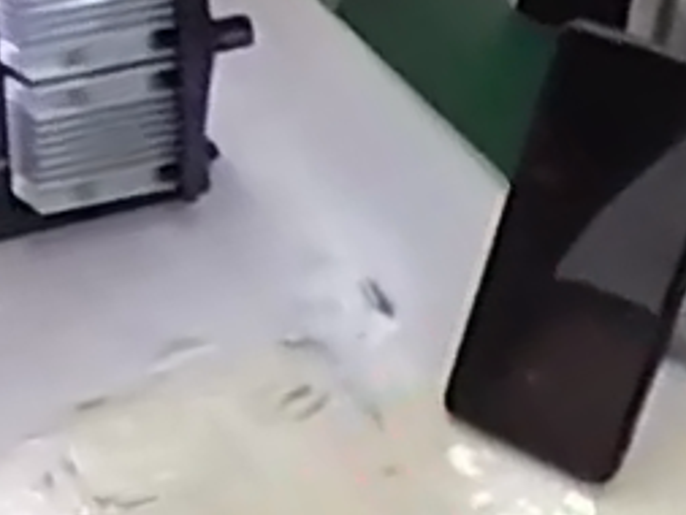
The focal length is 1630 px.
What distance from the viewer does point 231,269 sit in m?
0.730

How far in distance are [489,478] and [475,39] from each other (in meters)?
0.415

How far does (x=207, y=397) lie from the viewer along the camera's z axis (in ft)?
2.207

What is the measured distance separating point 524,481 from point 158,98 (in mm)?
225

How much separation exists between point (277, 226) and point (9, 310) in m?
0.131

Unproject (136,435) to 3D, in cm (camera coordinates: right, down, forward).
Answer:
(-8.3, 7.2, 65.4)

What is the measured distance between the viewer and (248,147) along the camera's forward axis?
0.801m

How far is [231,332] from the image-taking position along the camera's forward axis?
700mm

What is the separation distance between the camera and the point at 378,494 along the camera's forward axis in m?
0.628

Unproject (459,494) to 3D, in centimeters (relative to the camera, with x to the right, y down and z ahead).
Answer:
(4.5, 9.1, 63.0)

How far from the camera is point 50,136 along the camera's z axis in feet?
2.299

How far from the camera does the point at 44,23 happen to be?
2.175ft

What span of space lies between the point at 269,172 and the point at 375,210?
0.059 metres

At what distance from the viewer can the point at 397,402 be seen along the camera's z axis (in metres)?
0.666

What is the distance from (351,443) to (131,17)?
0.198m

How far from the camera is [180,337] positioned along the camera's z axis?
0.694m

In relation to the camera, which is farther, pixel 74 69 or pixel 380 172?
pixel 380 172

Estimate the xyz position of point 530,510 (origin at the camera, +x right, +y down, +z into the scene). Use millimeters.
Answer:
(73, 99, 643)

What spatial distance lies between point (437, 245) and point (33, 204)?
18.1 centimetres
